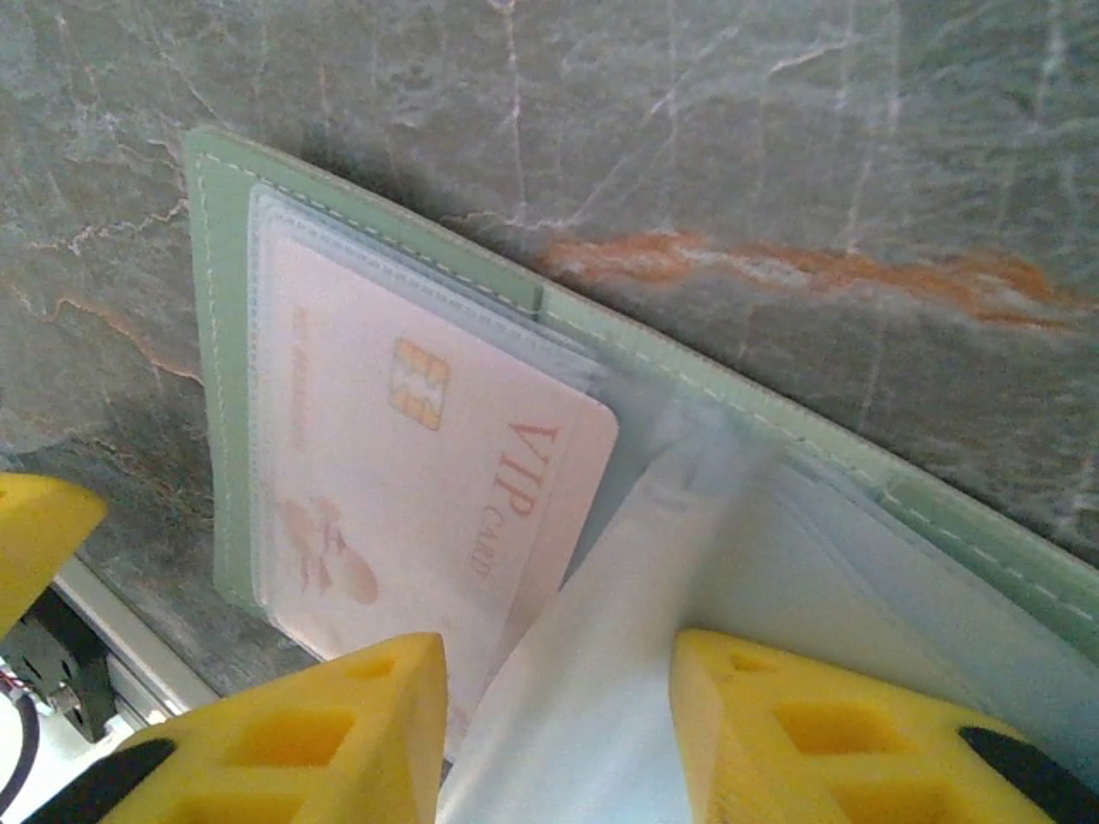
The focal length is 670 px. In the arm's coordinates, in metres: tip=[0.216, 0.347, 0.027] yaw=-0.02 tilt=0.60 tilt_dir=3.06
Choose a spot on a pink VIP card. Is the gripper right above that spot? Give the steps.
Pink VIP card: at (430, 471)
Going straight down, the gripper lands at: (580, 634)
Error right in the image ≈ -0.022 m
Error up in the image ≈ 0.024 m
Image right, in the arm's axes = (cos(yaw), sin(yaw)) = (cos(-0.02), sin(-0.02)) = (1.000, -0.020)
Image up, in the arm's axes = (-sin(yaw), cos(yaw)) = (0.020, 1.000)
Move = error right * image right + error up * image up = -0.022 * (1.000, -0.020) + 0.024 * (0.020, 1.000) = (-0.022, 0.024) m
New position = tip + move = (0.216, 0.347) + (-0.022, 0.024) = (0.194, 0.371) m
Distance to move = sqrt((-0.022)^2 + 0.024^2) = 0.033 m
Lined up (within 0.02 m)? 0.033 >= 0.02, so no
